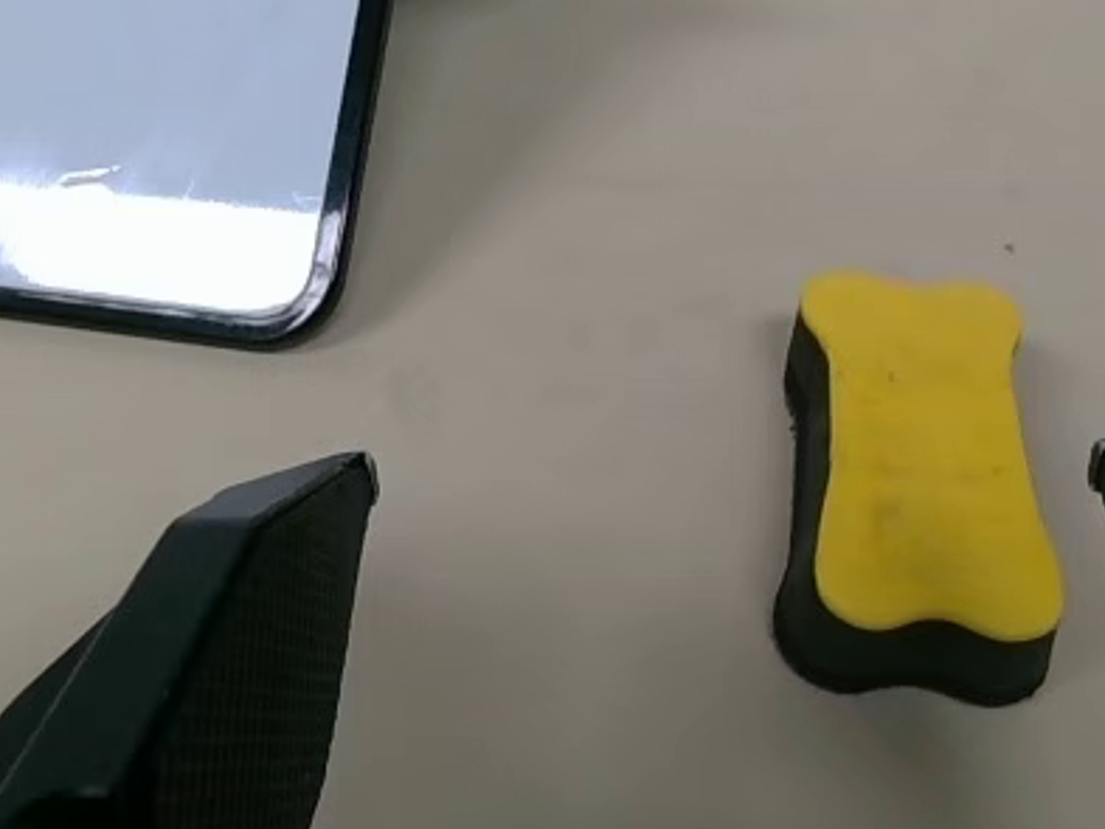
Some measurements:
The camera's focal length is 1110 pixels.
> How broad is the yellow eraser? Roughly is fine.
Approximately 3cm.
